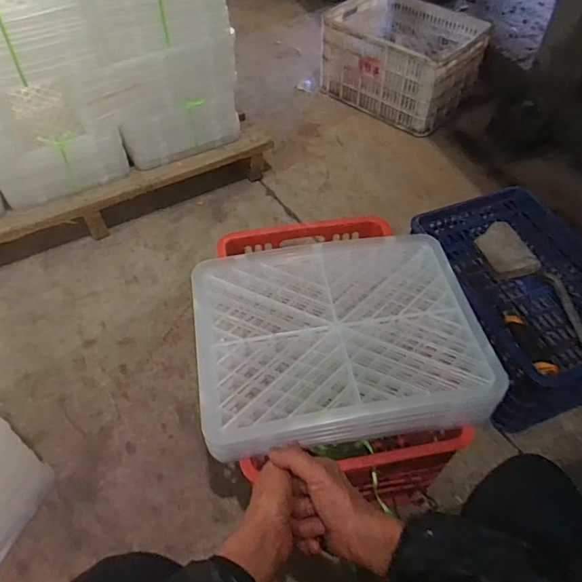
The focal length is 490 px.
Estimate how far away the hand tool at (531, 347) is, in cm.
96.5
